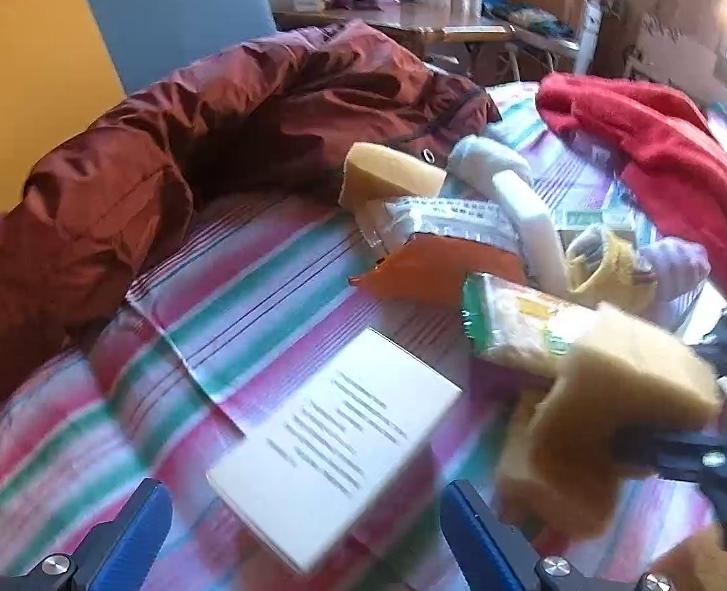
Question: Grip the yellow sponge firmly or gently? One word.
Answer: Gently

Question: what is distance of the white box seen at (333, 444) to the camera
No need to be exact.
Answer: 5 inches

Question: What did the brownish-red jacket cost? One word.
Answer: Unknown

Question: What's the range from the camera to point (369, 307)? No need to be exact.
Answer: 10 inches

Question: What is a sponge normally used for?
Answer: Cleaning and wiping surfaces

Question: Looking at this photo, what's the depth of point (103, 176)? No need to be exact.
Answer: 8 inches

